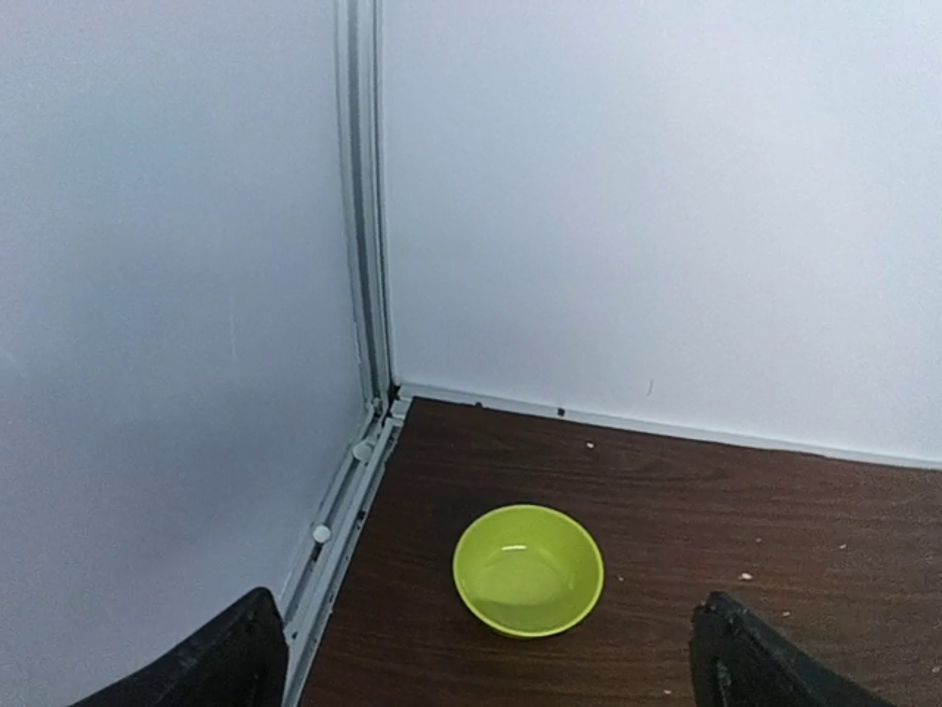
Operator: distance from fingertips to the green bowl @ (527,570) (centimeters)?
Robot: 31.0
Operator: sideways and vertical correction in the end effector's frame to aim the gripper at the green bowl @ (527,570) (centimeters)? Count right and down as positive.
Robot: (3.3, 22.0)
